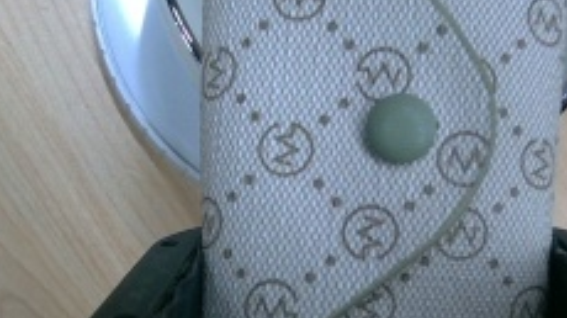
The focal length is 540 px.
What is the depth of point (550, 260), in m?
0.088
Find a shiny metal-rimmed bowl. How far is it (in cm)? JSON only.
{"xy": [131, 82], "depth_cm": 18.8}
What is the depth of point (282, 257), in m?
0.083
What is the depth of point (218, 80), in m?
0.081
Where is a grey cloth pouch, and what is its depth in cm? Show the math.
Pixel: (380, 156)
Endpoints: (205, 171), (553, 171)
Span in pixels = 553 - 205 = 348 px
Physical span ≈ 5.4 cm
Depth = focal length × physical span / span in pixels = 540 × 5.4 / 348 = 8.4 cm
